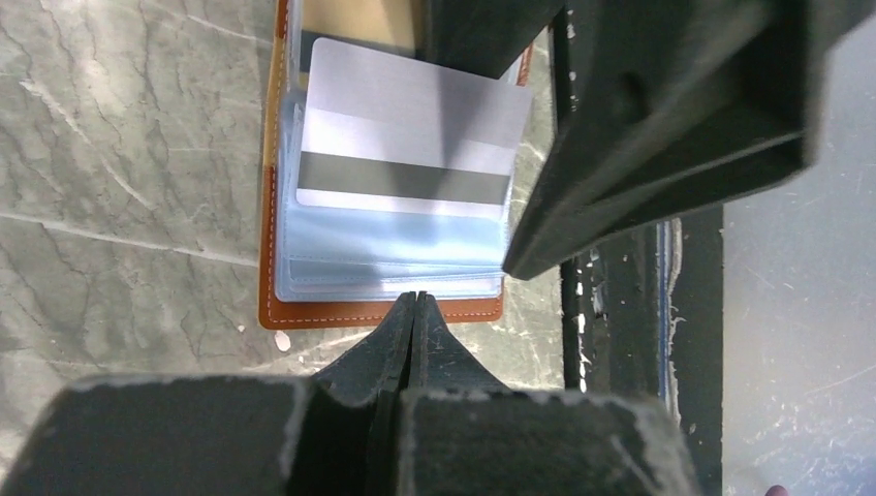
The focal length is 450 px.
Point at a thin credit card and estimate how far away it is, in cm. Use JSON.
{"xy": [414, 124], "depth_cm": 15.9}
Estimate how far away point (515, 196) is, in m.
0.207
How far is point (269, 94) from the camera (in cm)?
15.6
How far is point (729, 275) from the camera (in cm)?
28.0
